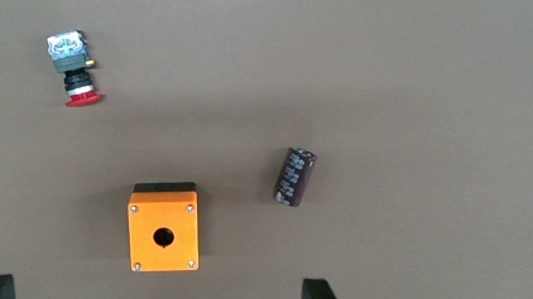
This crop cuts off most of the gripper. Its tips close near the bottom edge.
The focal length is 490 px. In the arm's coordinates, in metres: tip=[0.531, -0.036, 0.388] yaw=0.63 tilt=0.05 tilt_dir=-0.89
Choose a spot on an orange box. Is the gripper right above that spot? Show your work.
Orange box: pixel (162, 208)
Going straight down, the gripper lands at: (181, 108)
Error right in the picture ≈ -0.020 m
Error up in the picture ≈ -0.098 m
Picture right, in the arm's axes = (cos(yaw), sin(yaw)) = (cos(0.63), sin(0.63)) = (0.808, 0.589)
Picture up, in the arm's axes = (-sin(yaw), cos(yaw)) = (-0.589, 0.808)
Move = error right · picture right + error up · picture up = -0.020 · (0.808, 0.589) + (-0.098) · (-0.589, 0.808) = (0.042, -0.091) m
New position = tip + move = (0.531, -0.036) + (0.042, -0.091) = (0.573, -0.127) m
Length of the move = √(0.042² + (-0.091)²) = 0.100 m
Lined up (within 0.02 m)? 0.100 ≥ 0.02, so no
